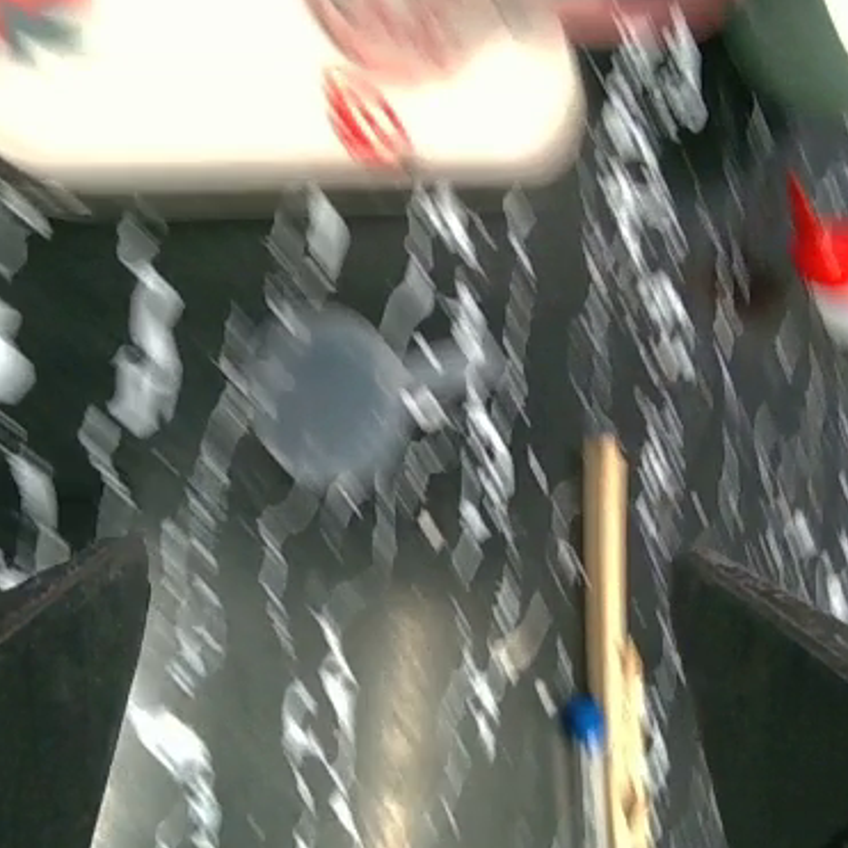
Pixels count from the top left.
Prompt: To get my fingers lined up with the blue cap located at (x=581, y=716), which way and how far do I move sideways (inches)? Roughly is fine. Leave out the unit. Count left as positive.
Response: -3

Prompt: What's the along-axis gap between the gripper tips and the blue cap located at (x=581, y=716) (inches)? Roughly is fine. Leave out the unit.
Response: 3

